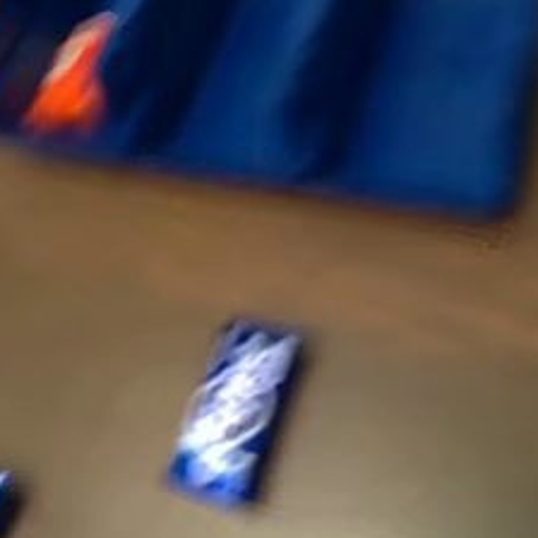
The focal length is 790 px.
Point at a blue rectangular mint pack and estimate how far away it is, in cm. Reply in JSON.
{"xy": [238, 402], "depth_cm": 34.0}
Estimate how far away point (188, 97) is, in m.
0.46
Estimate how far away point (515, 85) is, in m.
0.34
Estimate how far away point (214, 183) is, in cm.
43.4
